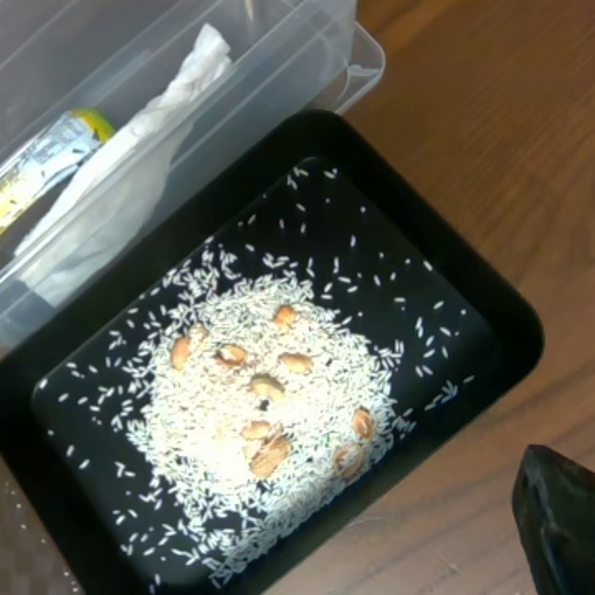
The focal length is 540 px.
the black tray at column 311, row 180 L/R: right
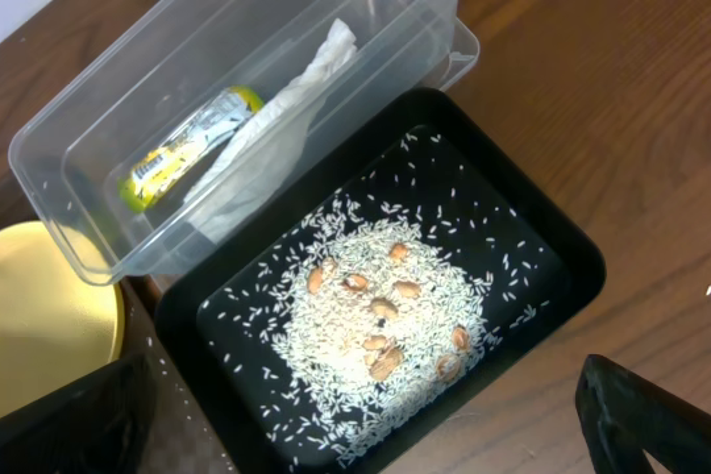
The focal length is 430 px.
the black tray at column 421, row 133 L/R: right
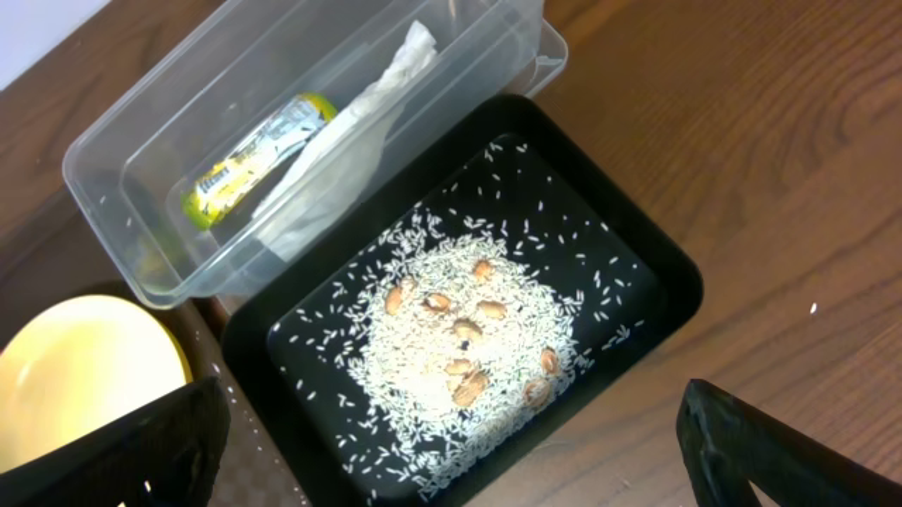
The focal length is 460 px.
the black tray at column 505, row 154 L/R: right
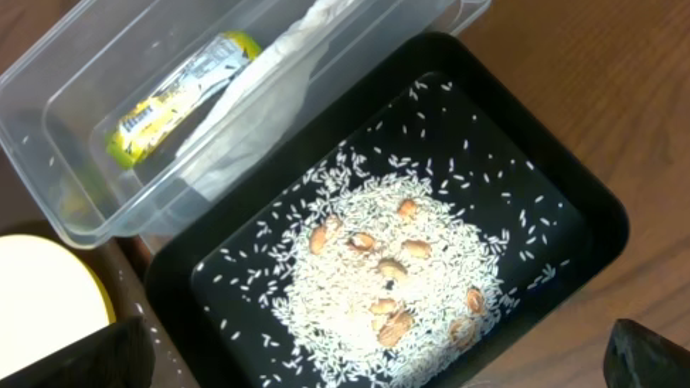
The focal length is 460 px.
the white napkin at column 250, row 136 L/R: left
